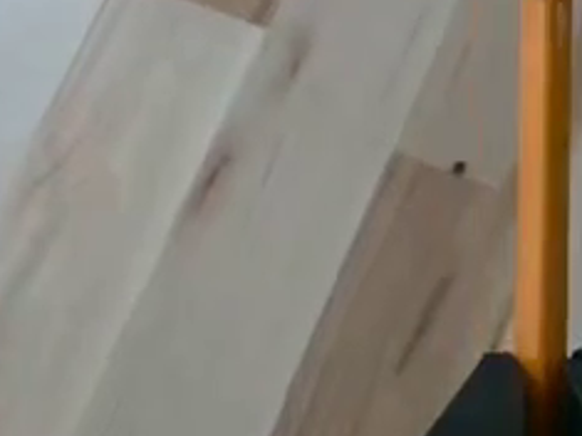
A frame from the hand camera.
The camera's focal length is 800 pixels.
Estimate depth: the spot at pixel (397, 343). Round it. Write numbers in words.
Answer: Nineteen centimetres
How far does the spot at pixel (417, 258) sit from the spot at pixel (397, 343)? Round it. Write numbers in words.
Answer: Two centimetres
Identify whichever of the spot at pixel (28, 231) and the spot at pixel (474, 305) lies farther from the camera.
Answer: The spot at pixel (28, 231)
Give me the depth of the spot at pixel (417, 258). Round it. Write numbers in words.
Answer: Nineteen centimetres
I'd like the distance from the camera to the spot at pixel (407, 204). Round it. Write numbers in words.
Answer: Twenty centimetres
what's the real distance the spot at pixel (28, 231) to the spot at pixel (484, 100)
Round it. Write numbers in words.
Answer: Twelve centimetres
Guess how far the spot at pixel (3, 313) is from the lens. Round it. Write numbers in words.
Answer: Twenty-one centimetres
